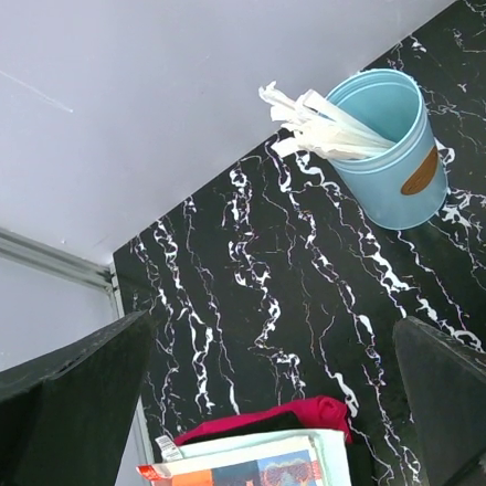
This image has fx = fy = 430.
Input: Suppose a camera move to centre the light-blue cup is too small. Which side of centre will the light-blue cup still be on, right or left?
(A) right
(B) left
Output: (A) right
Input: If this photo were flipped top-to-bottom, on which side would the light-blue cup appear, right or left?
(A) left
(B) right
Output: (B) right
